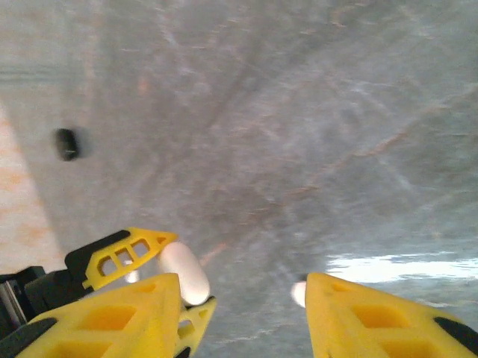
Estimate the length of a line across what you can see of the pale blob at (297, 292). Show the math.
Real size ≈ 1.6 cm
Endpoints: (297, 304), (298, 282)
Apparent size = √((298 − 297)² + (304 − 282)²) = 22 px
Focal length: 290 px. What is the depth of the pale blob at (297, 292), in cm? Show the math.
Distance = focal length × real size ÷ apparent size = 290 × 1.6 ÷ 22 = 21.1 cm
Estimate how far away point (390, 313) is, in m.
0.069
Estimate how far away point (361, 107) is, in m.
0.154
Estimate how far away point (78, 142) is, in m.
0.418
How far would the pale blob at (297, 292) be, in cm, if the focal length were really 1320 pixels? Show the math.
Distance = focal length × real size ÷ apparent size = 1320 × 1.6 ÷ 22 = 96.0 cm
